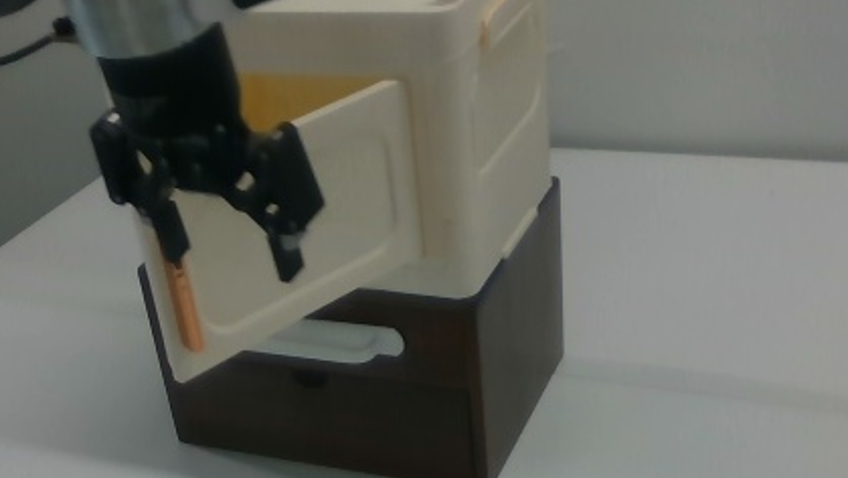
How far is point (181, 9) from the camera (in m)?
0.655
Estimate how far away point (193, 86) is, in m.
0.688
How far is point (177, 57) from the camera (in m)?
0.683
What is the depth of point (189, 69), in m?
0.682
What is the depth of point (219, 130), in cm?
71.6
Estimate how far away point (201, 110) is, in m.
0.698
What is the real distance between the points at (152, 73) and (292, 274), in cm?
16.0
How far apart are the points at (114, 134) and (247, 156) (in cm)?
9.2
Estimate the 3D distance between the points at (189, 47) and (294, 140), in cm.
8.0
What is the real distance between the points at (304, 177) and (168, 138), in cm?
8.3
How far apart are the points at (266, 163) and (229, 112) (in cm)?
3.6
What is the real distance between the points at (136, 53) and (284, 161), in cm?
10.2
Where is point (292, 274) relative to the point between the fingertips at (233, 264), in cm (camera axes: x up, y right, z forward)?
-1.0, 3.9, -2.8
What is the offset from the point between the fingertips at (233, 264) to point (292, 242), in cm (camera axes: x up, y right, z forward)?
0.8, 4.0, -4.8
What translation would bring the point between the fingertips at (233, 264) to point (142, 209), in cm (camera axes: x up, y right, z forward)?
3.4, -5.8, -1.2
